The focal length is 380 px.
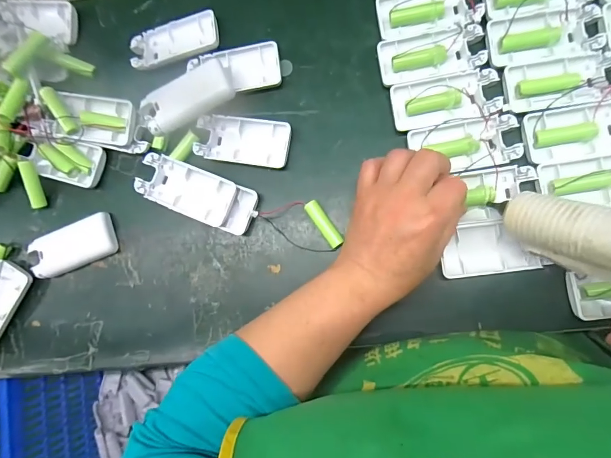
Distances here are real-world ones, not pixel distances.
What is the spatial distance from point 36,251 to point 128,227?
94mm

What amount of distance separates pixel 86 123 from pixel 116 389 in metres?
0.85

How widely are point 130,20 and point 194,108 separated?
13.5 cm

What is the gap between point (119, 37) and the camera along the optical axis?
0.41 m

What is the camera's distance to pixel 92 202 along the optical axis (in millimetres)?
386

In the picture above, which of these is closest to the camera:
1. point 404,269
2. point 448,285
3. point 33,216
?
point 404,269

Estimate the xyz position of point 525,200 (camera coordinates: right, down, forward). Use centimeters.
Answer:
(16.8, -2.2, 28.9)

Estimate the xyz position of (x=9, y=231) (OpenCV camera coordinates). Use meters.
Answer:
(-0.316, 0.003, 0.404)

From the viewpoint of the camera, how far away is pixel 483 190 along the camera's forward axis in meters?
0.33

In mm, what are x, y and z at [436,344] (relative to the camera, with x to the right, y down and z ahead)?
(103, 91, 297)

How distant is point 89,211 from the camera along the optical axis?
38.8 cm

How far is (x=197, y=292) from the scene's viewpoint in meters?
0.37

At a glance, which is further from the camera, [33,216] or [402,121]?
[33,216]

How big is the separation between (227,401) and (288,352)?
0.06 meters

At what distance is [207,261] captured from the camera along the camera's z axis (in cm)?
37.3

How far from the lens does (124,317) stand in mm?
381

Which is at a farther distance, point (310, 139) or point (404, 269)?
point (310, 139)

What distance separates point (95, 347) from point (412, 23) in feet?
1.46

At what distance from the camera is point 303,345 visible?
0.29 metres

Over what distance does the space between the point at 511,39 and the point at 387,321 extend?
0.920 feet

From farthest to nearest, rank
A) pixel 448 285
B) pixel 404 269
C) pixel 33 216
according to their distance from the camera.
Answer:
pixel 33 216, pixel 448 285, pixel 404 269

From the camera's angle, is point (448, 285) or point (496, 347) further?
point (448, 285)

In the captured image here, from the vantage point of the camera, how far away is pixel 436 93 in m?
0.34
